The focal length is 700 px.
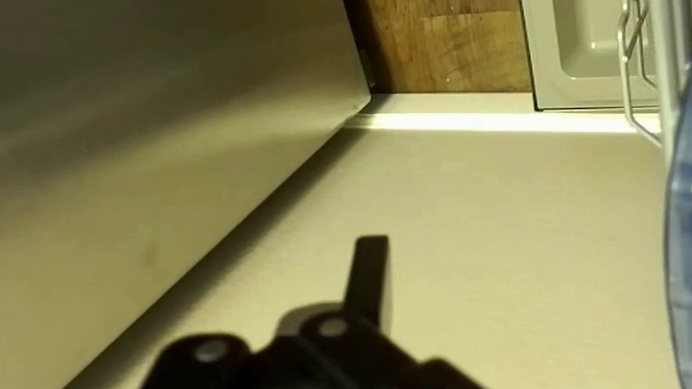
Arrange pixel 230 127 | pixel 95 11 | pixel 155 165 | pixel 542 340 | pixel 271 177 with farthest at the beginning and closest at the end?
pixel 271 177, pixel 230 127, pixel 155 165, pixel 95 11, pixel 542 340

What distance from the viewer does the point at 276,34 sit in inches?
32.03

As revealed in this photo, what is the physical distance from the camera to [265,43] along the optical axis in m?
0.798

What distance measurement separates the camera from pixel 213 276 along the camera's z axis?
0.766 metres

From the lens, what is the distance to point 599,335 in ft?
1.780

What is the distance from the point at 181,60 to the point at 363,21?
0.381 meters

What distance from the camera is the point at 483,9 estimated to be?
0.911 meters

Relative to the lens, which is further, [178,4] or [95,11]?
[178,4]

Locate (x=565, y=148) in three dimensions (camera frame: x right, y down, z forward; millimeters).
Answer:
(259, -55, 804)

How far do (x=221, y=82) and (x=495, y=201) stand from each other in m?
0.311

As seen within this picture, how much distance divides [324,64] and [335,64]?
0.021 m

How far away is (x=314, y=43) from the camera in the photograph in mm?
875

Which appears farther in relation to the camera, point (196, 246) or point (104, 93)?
point (196, 246)

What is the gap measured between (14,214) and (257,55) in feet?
1.043

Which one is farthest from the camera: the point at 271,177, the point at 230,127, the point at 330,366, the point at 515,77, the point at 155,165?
the point at 515,77

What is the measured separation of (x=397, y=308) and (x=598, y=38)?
32.7 centimetres

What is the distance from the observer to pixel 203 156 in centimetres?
72.2

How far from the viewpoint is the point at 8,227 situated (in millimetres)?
555

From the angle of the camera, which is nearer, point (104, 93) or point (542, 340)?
point (542, 340)

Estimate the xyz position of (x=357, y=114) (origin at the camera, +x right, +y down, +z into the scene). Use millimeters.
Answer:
(18, -114, 1003)

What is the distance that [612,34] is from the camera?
657 millimetres

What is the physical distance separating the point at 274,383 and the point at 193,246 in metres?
0.615

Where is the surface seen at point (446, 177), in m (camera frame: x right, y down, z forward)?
(0.118, -0.020, 0.817)
